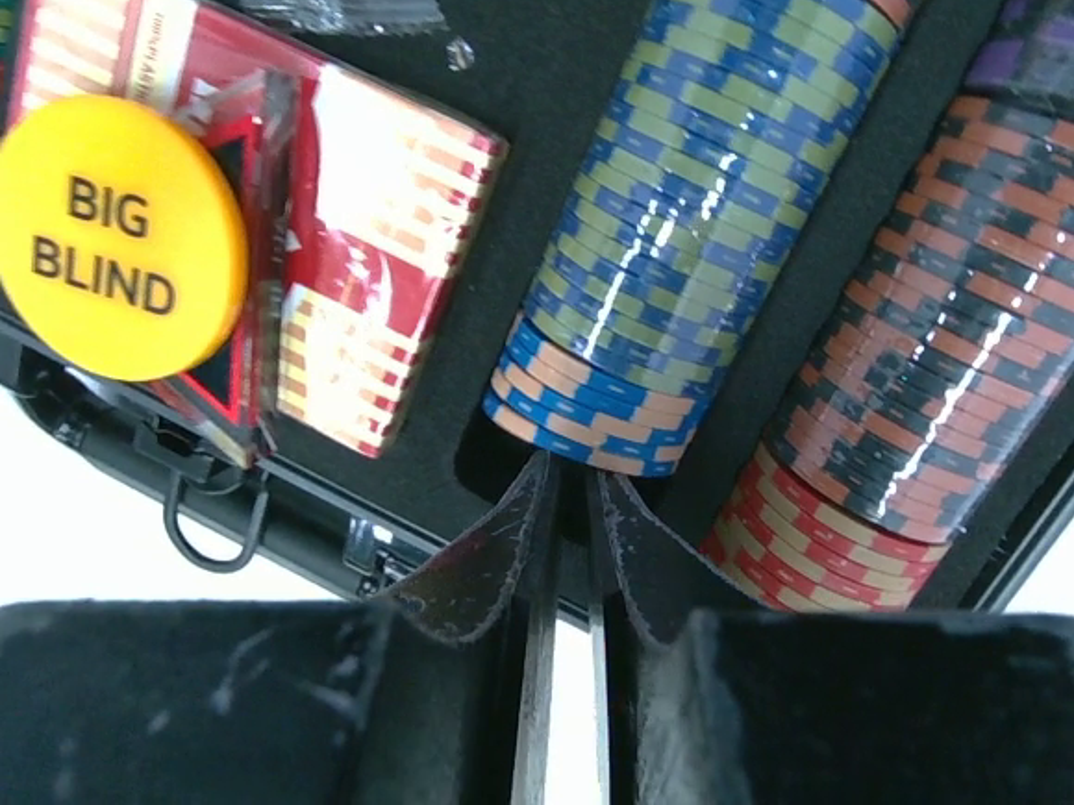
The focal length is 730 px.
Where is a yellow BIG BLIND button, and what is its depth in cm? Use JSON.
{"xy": [121, 222], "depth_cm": 12.1}
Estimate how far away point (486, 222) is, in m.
0.133
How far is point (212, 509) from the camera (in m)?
0.197
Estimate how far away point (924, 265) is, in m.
0.112
